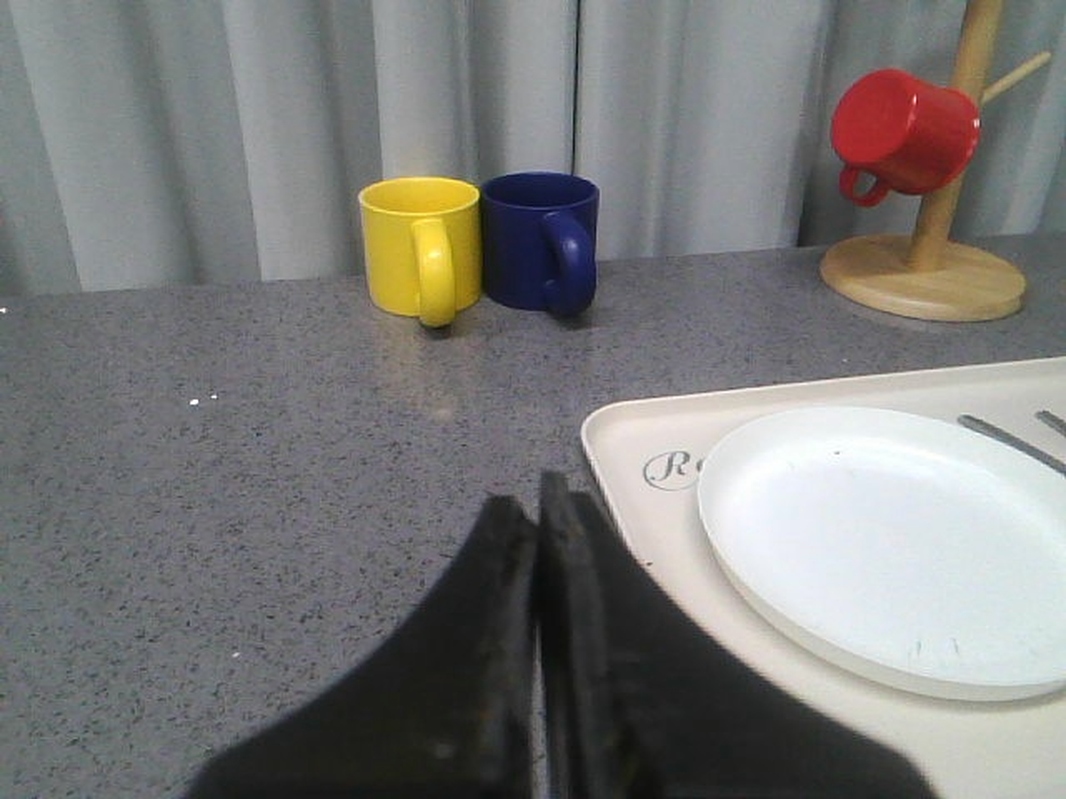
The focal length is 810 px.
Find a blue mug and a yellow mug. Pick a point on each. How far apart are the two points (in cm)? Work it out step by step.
Blue mug: at (538, 215), depth ≈ 57.1 cm
Yellow mug: at (420, 220), depth ≈ 56.2 cm
Difference in the image plane ≈ 8.2 cm
Depth difference = 57.1 - 56.2 = 0.9 cm
Straight-line distance = sqrt(difference in the image plane^2 + depth difference^2) = sqrt(8.2^2 + 0.9^2) = 8.2 cm
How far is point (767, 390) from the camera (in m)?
0.489
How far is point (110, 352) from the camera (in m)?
0.556
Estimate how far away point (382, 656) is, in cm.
7.6
